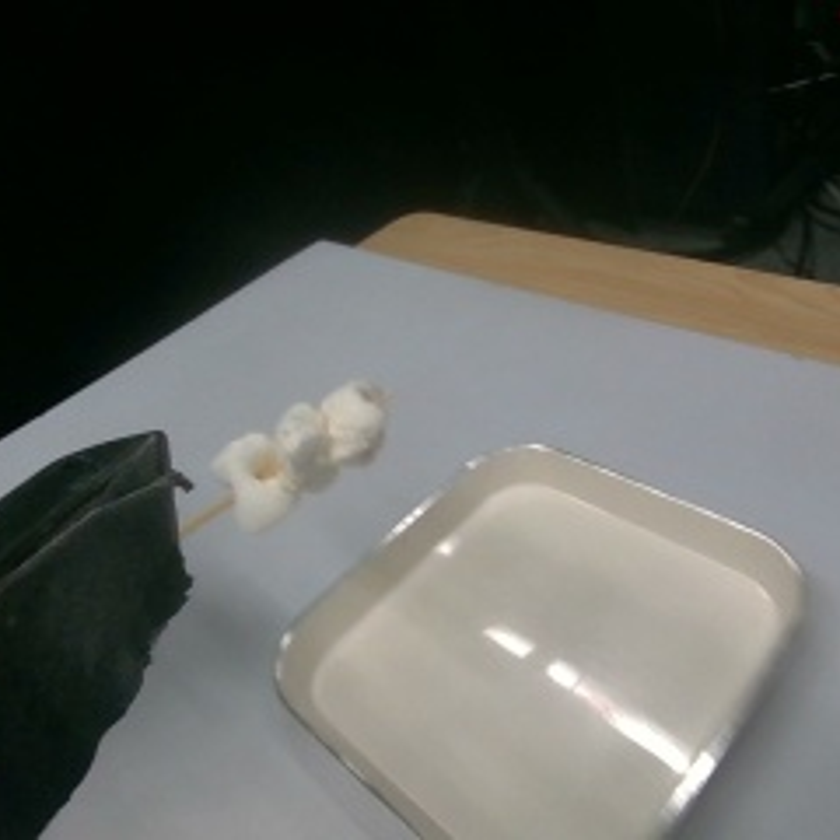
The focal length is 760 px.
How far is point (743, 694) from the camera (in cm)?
23.1
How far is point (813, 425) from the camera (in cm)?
33.0
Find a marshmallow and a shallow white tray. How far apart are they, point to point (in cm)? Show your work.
Marshmallow: pixel (348, 425), depth ≈ 20.9 cm
Shallow white tray: pixel (523, 670), depth ≈ 27.1 cm
Offset across the image ≈ 10.2 cm
Depth offset = 27.1 - 20.9 = 6.2 cm
Distance = sqrt(offset across the image^2 + depth offset^2) = sqrt(10.2^2 + 6.2^2) = 11.9 cm
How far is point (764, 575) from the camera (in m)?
0.269
